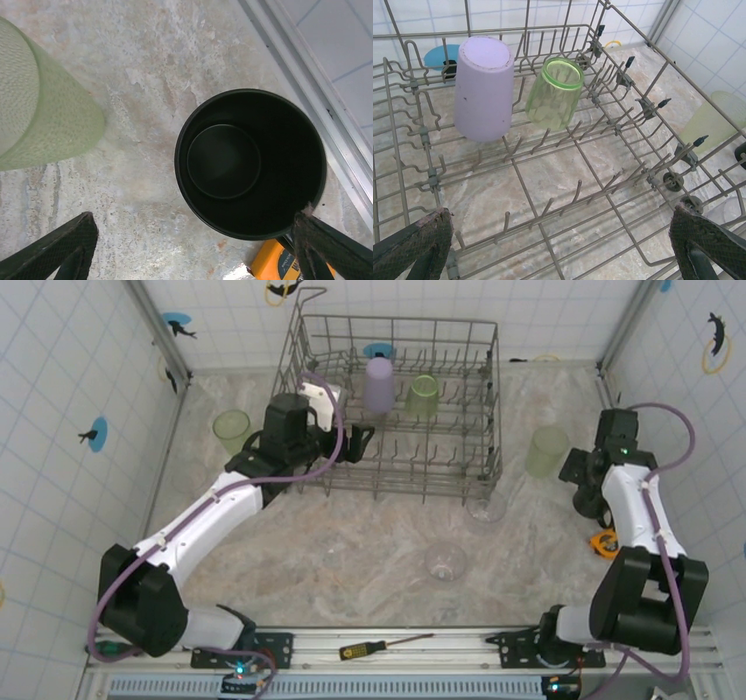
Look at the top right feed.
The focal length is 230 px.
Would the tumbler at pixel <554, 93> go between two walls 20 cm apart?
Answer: Yes.
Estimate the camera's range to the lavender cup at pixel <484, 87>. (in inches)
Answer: About 10.3 in.
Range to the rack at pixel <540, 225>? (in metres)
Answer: About 0.295 m.
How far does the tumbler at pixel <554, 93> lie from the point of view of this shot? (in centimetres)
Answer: About 32.0 cm.
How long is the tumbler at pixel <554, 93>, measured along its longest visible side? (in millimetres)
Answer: About 115 mm.
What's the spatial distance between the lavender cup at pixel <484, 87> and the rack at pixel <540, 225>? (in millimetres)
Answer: About 183 mm.
